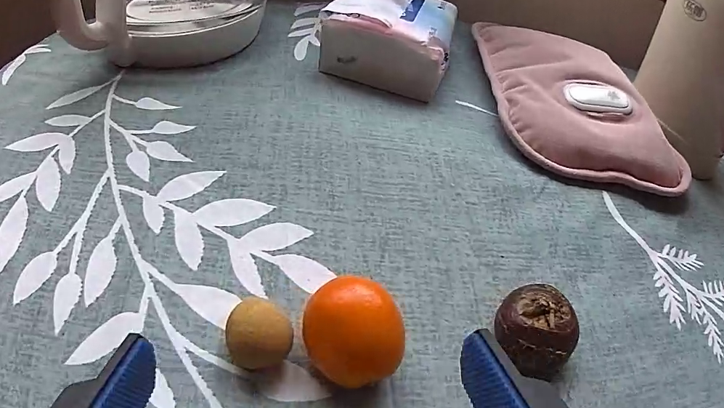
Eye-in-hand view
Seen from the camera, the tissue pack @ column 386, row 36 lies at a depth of 29.7 cm.
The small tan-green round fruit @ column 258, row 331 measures 2.5 cm across.
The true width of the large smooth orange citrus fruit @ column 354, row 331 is 3.5 cm.
